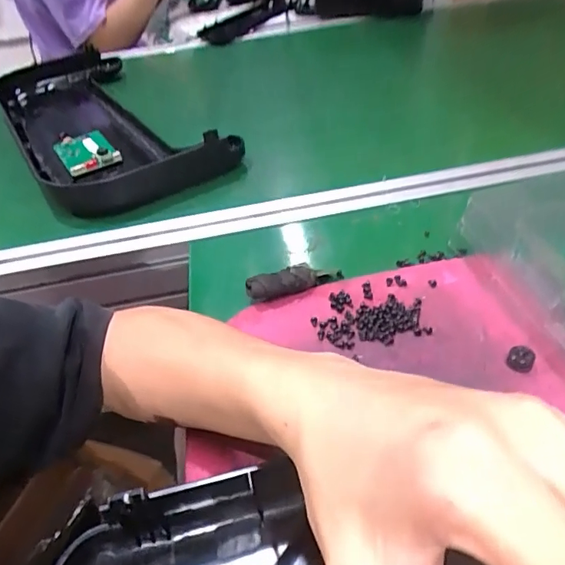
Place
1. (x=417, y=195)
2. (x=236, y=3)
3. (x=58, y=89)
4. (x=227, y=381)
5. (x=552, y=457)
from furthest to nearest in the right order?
(x=236, y=3) → (x=58, y=89) → (x=417, y=195) → (x=227, y=381) → (x=552, y=457)

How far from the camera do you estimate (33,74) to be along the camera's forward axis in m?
0.908

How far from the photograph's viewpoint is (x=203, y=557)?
0.227 metres

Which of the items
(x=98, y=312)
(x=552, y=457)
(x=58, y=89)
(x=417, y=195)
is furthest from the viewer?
(x=58, y=89)

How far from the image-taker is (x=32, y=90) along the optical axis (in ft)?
2.651

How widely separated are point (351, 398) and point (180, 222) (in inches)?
13.68

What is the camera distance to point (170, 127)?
106.6 cm

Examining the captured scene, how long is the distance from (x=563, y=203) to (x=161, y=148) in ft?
1.387

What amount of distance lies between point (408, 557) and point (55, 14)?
4.374 ft

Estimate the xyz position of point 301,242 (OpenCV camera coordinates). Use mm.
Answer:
(16, -35, 426)

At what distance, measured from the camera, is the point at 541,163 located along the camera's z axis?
18.62 inches

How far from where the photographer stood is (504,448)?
113mm

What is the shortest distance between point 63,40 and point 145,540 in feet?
4.104

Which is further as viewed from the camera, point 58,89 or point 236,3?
point 236,3

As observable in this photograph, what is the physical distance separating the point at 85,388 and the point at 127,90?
38.48 inches

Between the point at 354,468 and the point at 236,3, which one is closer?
the point at 354,468

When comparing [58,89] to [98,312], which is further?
[58,89]

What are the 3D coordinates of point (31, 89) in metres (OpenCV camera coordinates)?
(-0.418, -0.322, 0.814)

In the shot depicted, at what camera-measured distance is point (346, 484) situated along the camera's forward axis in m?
0.141

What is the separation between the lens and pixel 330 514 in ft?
0.472

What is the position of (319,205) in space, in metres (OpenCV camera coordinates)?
(0.035, -0.073, 0.462)

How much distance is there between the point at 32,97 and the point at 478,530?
0.907 metres

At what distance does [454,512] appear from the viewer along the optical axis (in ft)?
0.355
